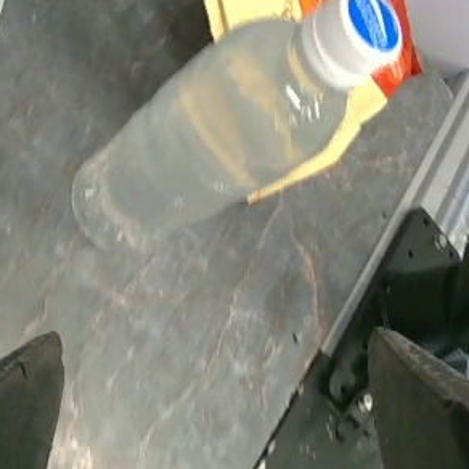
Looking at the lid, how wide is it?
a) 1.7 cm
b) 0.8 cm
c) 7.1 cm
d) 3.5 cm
d)
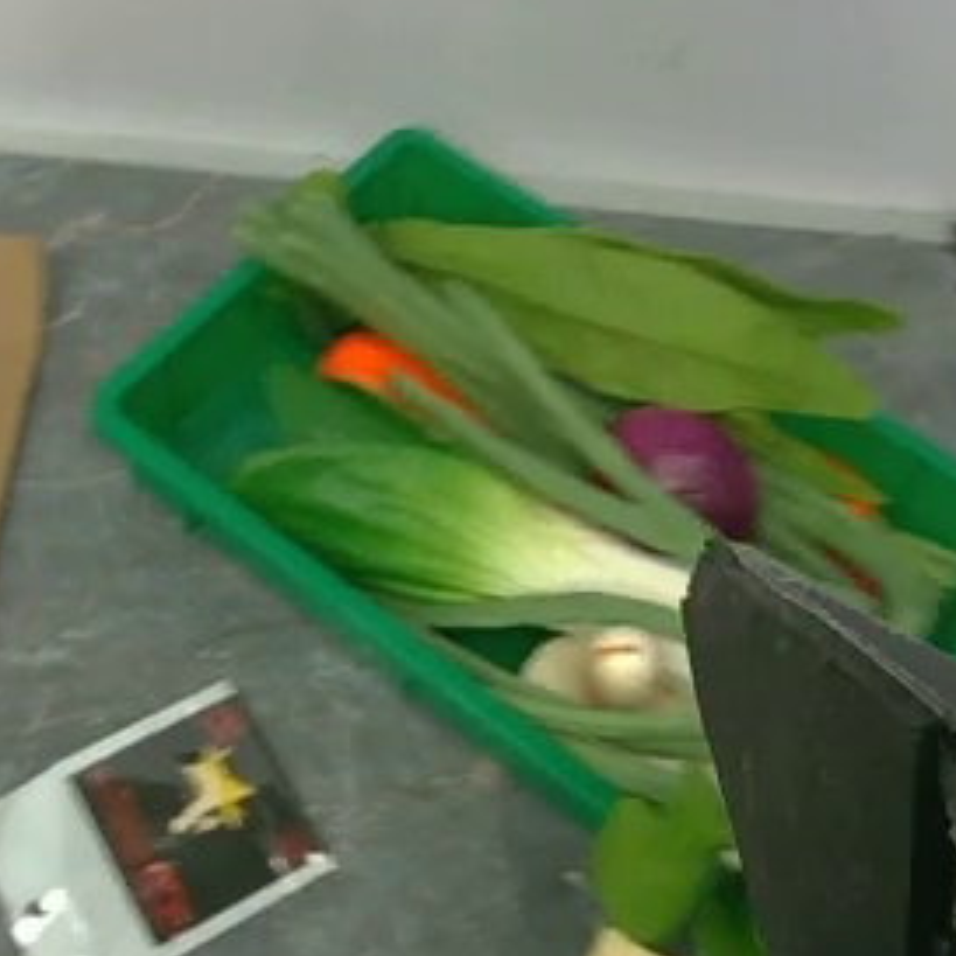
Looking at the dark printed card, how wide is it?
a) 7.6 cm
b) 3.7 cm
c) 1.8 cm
a)
